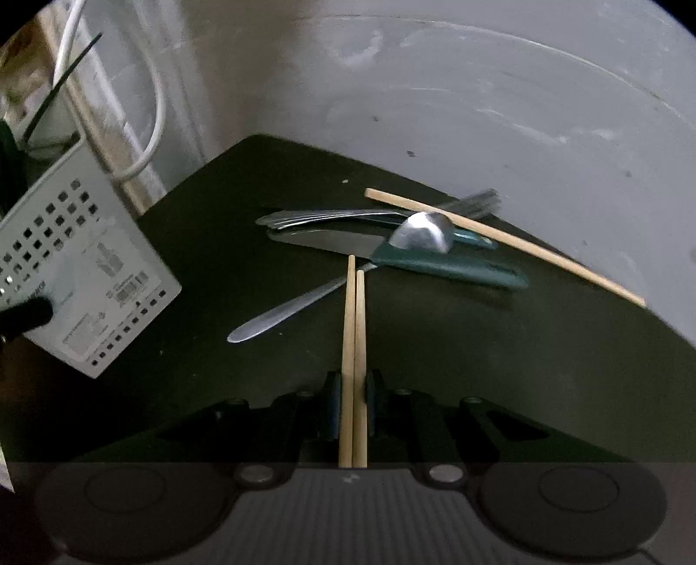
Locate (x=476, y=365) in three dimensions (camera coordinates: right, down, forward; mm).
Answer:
(75, 39, 186)

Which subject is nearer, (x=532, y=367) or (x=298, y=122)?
(x=532, y=367)

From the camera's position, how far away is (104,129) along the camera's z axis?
36.0 cm

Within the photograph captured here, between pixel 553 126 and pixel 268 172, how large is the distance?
10.25 inches

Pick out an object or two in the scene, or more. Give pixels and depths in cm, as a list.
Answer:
- dark bench (435,348): 19.5 cm

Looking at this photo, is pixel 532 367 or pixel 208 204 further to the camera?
pixel 208 204

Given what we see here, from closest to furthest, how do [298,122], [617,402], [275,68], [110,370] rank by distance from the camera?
[617,402] < [110,370] < [275,68] < [298,122]

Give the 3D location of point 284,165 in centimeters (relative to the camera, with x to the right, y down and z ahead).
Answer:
(-7.1, -14.1, 30.5)

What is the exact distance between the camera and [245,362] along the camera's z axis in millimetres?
195

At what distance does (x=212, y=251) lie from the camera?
246 mm

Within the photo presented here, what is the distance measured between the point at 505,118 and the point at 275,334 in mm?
219

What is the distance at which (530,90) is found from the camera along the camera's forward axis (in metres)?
0.153

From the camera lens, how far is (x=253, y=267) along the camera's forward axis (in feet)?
0.768

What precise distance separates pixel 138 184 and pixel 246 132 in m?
0.272

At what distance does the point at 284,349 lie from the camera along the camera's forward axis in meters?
0.199

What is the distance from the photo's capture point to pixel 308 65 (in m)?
0.241

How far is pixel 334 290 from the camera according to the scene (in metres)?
0.218

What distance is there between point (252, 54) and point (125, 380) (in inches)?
13.44
